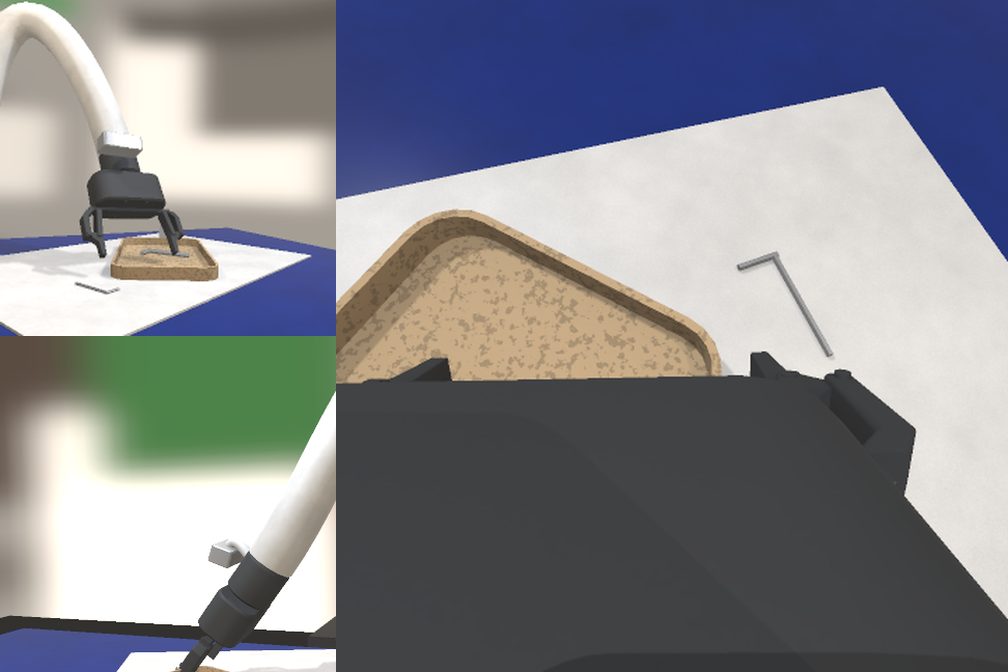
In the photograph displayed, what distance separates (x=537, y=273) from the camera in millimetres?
178

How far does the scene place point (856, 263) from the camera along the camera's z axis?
0.628 feet

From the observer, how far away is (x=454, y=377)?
0.16 m

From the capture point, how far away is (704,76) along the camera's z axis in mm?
236

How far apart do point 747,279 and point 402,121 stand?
19.6 cm

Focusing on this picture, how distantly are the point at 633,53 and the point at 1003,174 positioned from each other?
0.22 meters

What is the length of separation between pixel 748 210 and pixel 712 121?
6.3cm

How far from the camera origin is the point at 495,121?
0.707ft

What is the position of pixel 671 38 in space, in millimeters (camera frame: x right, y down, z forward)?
(0, -181, 246)

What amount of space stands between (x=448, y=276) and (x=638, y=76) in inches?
6.16

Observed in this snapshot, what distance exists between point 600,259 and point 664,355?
55 millimetres

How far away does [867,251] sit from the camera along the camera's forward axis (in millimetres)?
194

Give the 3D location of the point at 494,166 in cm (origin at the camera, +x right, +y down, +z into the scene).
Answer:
(-8.9, -8.5, 20.5)

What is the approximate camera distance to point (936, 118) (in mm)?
232

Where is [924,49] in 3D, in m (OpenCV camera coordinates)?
(0.161, -0.182, 0.254)

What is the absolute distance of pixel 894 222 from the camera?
0.20 m

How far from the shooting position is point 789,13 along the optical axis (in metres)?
0.26
